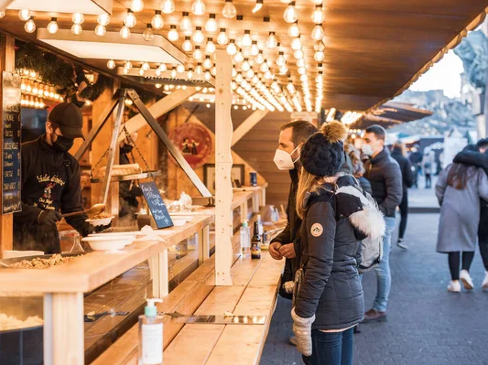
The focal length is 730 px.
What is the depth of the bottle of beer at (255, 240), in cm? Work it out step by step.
Edge pixels: (256, 221), (255, 259)
Physical size ≈ 34.9 cm
Size in pixels = √((256 - 255)² + (259 - 221)²) = 38 px
Distance from the camera = focal length · physical size / size in pixels = 730 · 34.9 / 38 = 670.4 cm
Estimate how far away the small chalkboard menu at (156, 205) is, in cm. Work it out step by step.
Edge pixels: (146, 181), (165, 228)
Physical size ≈ 32.2 cm
Size in pixels = √((165 - 146)² + (228 - 181)²) = 51 px
Distance from the camera = focal length · physical size / size in pixels = 730 · 32.2 / 51 = 460.9 cm
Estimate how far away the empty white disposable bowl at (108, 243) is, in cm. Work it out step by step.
Edge pixels: (82, 239), (135, 239)
Physical size ≈ 23.8 cm
Size in pixels = 135 - 82 = 53 px
Distance from the camera = focal length · physical size / size in pixels = 730 · 23.8 / 53 = 327.8 cm
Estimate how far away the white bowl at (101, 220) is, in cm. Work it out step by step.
Edge pixels: (86, 220), (113, 217)
Physical size ≈ 16.5 cm
Size in pixels = √((113 - 86)² + (220 - 217)²) = 27 px
Distance from the camera = focal length · physical size / size in pixels = 730 · 16.5 / 27 = 446.1 cm
